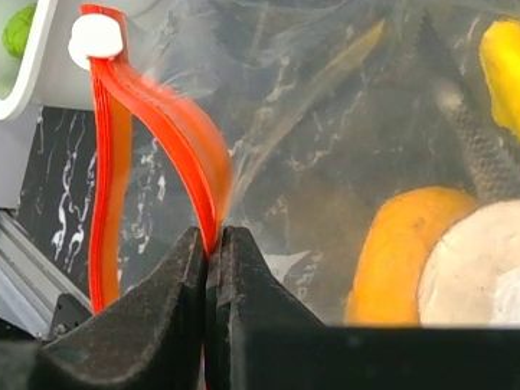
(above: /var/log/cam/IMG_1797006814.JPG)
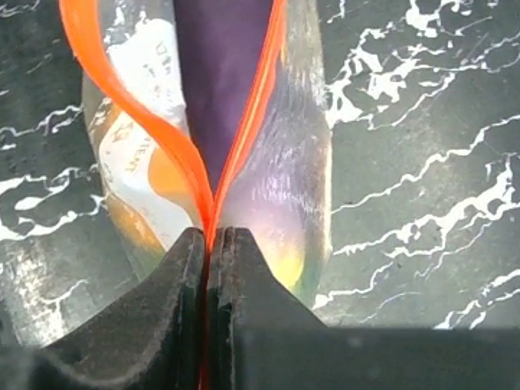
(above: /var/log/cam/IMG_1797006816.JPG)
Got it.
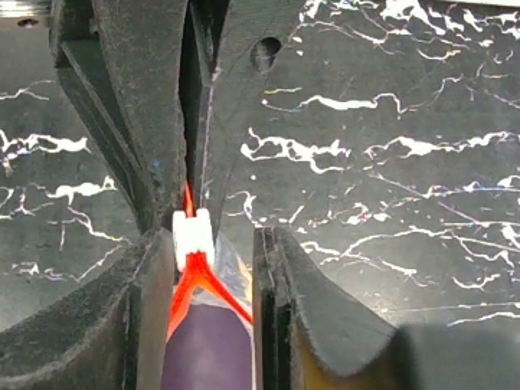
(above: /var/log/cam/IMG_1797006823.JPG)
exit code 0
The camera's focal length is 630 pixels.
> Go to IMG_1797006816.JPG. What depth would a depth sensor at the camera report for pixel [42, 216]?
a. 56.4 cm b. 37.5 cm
b. 37.5 cm
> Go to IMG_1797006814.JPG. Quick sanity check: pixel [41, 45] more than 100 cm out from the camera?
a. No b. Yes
a. No
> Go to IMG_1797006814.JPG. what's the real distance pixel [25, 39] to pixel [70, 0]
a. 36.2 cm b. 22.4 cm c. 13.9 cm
b. 22.4 cm
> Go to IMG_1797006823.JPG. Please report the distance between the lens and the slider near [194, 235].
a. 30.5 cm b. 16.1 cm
b. 16.1 cm
